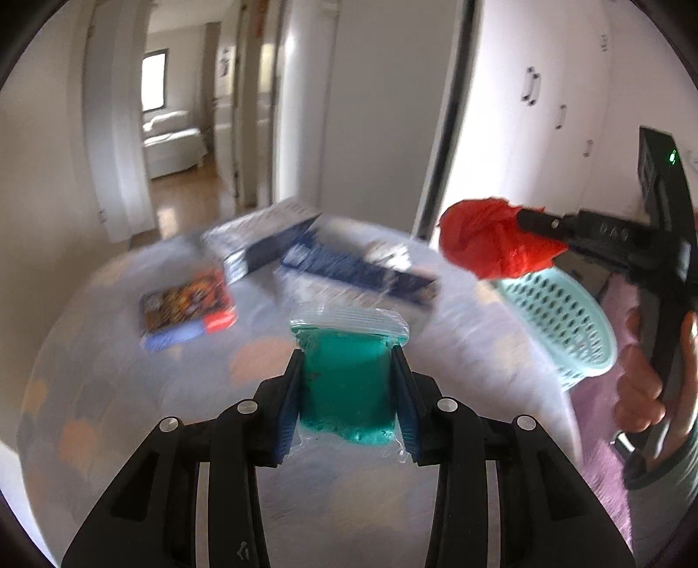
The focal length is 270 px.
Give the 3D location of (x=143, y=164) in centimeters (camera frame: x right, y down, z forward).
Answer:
(-154.1, -93.3, 139.7)

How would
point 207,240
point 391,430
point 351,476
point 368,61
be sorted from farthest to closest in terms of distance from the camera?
1. point 368,61
2. point 207,240
3. point 351,476
4. point 391,430

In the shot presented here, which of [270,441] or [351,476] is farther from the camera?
[351,476]

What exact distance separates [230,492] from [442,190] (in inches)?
25.46

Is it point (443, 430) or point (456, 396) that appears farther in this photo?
point (456, 396)

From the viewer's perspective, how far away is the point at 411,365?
0.219m

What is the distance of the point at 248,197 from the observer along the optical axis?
6.812 feet

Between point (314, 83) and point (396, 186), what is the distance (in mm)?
532

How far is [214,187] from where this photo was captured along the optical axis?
7.902 ft

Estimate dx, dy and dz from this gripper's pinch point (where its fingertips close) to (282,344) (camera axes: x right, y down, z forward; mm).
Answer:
(-56, 12, 87)

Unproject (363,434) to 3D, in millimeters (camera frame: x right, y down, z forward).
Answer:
(5, 56, 93)

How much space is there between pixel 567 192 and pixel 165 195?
3.536 meters

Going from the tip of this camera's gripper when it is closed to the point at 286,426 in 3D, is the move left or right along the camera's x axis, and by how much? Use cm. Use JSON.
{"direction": "left", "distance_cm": 1.9}

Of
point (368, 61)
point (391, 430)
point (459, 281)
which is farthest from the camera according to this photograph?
point (368, 61)

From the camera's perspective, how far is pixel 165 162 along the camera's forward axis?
8.295 ft

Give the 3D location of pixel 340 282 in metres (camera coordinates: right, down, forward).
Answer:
(-0.007, -0.005, 0.207)

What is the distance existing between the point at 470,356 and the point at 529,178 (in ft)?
3.204

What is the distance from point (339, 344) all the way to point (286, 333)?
5.24 inches

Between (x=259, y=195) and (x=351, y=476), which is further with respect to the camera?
(x=259, y=195)

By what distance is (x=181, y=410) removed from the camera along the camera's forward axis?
0.156m

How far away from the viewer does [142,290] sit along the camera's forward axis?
0.749 feet

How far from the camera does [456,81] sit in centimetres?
41.4

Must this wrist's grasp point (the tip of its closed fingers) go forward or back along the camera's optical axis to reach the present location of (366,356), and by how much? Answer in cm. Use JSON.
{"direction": "back", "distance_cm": 2.8}

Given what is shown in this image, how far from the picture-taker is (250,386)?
0.184 m

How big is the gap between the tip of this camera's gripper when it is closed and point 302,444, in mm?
82

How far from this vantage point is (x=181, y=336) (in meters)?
0.194

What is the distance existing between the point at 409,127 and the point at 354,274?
553 millimetres
